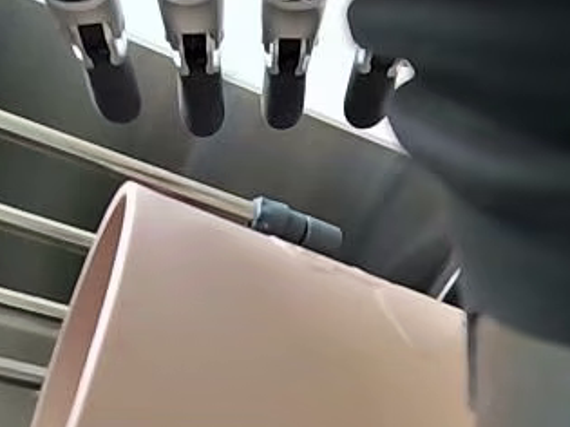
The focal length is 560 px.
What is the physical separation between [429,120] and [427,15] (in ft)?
0.034

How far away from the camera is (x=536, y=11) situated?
0.160ft

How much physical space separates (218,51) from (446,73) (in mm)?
126

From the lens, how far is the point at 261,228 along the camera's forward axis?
0.652 feet

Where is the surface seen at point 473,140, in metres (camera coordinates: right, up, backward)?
(0.019, 0.007, -0.057)

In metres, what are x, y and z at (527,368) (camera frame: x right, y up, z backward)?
(0.028, -0.018, -0.064)

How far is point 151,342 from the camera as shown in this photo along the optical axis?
0.354 feet

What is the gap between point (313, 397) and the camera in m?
0.116

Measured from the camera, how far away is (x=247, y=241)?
13.5 cm

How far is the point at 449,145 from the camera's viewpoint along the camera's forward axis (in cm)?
5.8

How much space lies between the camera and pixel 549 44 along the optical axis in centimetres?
4.9

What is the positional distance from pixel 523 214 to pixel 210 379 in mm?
74

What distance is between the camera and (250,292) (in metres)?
0.124

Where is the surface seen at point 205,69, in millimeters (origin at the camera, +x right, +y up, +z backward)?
(-25, 44, -175)

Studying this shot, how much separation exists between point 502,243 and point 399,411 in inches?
2.96

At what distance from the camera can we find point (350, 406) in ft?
0.387

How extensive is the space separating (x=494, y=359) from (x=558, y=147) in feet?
0.091
